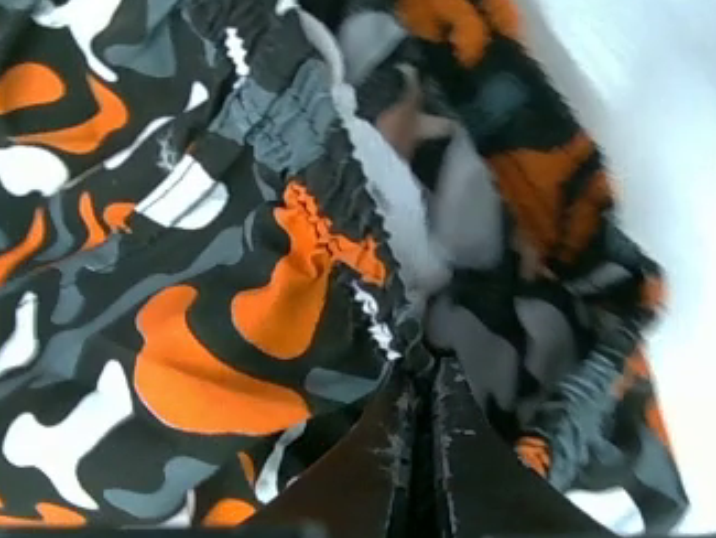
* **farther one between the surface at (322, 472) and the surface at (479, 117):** surface at (479, 117)
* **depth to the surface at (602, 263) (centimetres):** 19
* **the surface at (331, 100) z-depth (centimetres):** 17
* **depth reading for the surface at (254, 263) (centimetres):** 22
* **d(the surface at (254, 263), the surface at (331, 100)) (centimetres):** 6
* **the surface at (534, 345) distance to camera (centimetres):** 20
